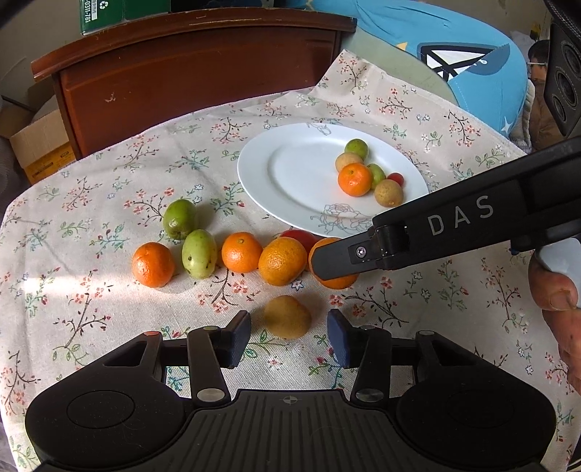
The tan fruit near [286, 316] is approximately 3 cm in width.
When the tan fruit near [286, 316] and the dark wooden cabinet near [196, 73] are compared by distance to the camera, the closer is the tan fruit.
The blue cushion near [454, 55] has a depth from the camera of 24 cm.
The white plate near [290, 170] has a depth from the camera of 27 cm.
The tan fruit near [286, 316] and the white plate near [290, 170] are 17 cm apart.
